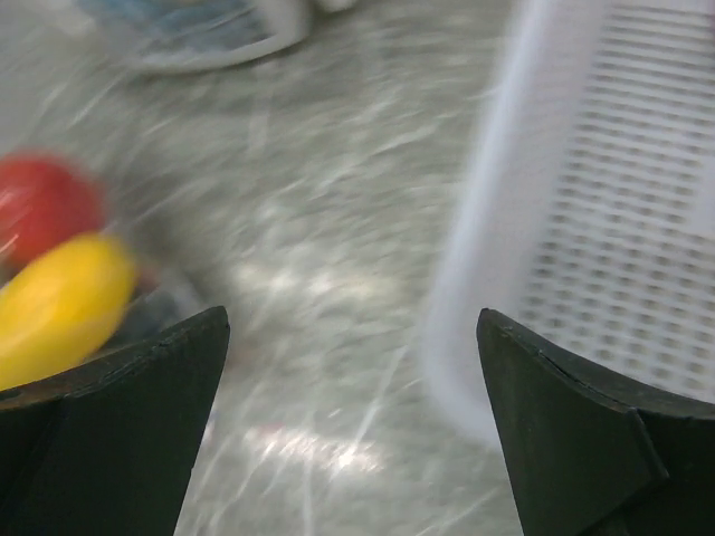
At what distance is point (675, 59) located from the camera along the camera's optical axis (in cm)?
29.0

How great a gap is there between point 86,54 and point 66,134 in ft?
0.274

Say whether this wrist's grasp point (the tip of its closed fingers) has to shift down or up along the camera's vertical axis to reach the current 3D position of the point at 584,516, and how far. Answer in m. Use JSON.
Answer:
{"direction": "down", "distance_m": 0.026}

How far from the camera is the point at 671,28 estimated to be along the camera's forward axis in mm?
295

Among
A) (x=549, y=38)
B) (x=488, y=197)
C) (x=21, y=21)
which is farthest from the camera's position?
(x=21, y=21)

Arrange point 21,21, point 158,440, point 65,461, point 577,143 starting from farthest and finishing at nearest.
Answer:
point 21,21, point 577,143, point 158,440, point 65,461

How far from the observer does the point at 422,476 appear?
28.1 centimetres

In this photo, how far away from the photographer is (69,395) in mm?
76

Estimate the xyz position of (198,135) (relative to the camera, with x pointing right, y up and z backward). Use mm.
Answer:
(-143, 111, -371)

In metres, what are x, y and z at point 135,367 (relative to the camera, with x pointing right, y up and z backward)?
(-0.049, -0.022, -0.093)

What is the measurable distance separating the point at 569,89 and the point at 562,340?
17.4cm

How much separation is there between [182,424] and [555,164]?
10.96 inches

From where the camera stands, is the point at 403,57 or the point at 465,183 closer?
the point at 465,183

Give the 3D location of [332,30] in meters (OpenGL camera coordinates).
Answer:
(-0.028, 0.195, -0.361)

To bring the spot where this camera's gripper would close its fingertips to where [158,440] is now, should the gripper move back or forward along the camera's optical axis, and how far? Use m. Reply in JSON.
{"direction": "back", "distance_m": 0.049}

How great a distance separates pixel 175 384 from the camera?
10.9cm

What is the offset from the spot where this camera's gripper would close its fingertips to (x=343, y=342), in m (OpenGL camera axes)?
(-0.011, -0.035, -0.160)

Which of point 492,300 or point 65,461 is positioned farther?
point 492,300

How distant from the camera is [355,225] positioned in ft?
1.063

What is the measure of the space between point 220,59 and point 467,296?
0.984 feet

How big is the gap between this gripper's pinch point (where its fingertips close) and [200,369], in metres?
0.050

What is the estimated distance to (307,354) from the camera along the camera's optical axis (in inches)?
12.35

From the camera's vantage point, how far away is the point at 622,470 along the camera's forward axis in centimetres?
6.4

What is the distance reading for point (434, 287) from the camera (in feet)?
0.992

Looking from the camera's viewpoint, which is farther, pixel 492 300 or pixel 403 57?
pixel 403 57

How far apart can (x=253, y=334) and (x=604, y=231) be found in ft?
0.829

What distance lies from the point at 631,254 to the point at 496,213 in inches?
3.43
